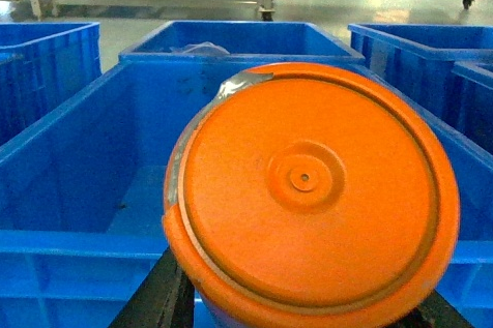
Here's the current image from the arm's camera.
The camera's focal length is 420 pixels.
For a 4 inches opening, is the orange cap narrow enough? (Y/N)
Y

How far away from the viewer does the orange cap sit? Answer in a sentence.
The distance from the camera to the orange cap is 2.4 inches.

